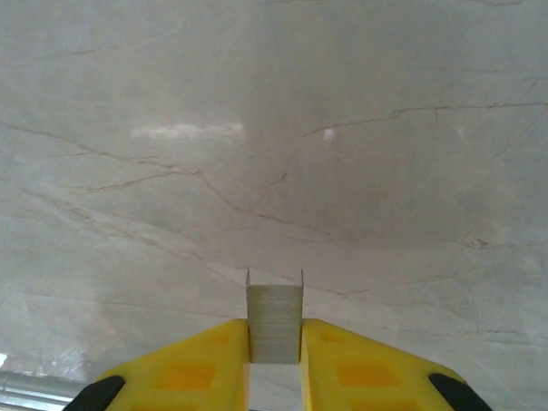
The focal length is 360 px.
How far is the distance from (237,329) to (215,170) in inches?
1.61

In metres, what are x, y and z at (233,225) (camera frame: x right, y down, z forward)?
(-0.012, 0.006, 0.107)

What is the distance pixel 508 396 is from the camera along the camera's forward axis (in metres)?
0.143

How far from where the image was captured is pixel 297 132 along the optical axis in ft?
0.275

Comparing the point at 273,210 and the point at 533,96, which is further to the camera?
the point at 273,210

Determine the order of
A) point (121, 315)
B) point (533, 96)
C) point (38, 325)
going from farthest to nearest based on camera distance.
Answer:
point (38, 325) → point (121, 315) → point (533, 96)

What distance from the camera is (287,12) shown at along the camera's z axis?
0.221 ft

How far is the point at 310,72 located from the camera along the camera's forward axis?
0.243 ft

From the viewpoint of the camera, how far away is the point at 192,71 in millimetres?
78

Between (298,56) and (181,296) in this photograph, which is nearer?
(298,56)

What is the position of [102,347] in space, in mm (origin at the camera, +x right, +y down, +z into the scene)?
(-89, 74, 183)

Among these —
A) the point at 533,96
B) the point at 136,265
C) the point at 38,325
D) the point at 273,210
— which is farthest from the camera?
the point at 38,325

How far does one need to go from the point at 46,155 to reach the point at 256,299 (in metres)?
0.075

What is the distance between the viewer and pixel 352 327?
131 millimetres

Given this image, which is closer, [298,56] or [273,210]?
[298,56]

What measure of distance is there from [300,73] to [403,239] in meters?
0.054

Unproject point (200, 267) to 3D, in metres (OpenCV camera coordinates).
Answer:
(-0.026, 0.021, 0.123)

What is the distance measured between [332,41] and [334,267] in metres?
0.067

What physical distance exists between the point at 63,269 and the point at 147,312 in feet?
0.125

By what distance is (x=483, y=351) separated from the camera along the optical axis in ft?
0.415

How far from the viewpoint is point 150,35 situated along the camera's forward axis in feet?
0.245

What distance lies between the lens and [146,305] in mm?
147

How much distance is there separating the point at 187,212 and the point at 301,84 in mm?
53
